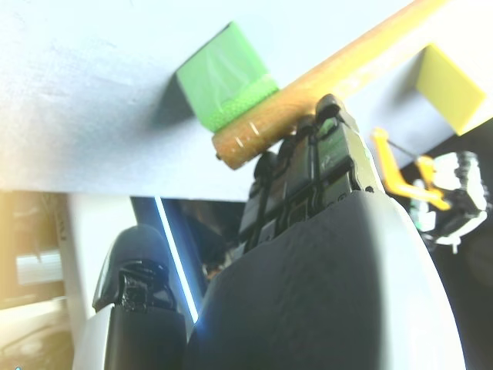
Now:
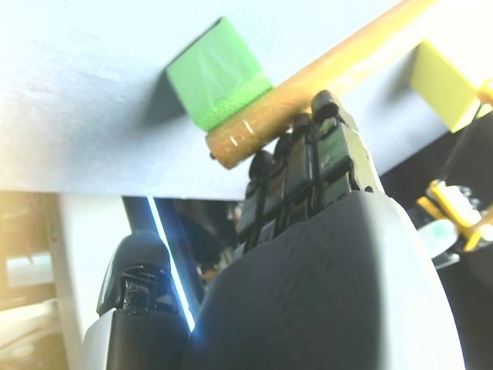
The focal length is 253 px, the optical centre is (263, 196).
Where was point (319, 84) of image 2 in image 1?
[324, 86]
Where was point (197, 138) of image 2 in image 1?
[204, 139]
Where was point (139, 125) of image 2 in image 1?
[150, 127]
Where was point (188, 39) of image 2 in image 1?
[197, 44]
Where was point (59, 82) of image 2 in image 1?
[74, 85]
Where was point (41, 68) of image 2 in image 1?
[57, 72]
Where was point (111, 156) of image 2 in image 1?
[122, 158]
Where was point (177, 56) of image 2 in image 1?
[187, 61]
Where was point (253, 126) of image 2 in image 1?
[258, 127]
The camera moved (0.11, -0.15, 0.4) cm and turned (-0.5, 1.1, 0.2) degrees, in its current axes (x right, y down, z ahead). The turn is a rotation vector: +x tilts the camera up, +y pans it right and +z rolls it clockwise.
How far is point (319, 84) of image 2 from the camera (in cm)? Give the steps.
In image 1: (324, 86)
Lens distortion: small
With the camera's turn undone = (324, 86) rotated by (0.5, -1.1, -0.2) degrees = (319, 84)
Shift in x = 319 − 319 = 0 px, too small to triangulate
Depth ≈ 13.4 cm
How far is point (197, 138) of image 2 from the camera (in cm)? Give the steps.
In image 1: (204, 139)
Lens distortion: small
With the camera's turn undone = (204, 139) rotated by (0.5, -1.1, -0.2) degrees = (199, 137)
Shift in x = 199 − 197 = 2 px, too small to triangulate
Depth ≈ 25.3 cm
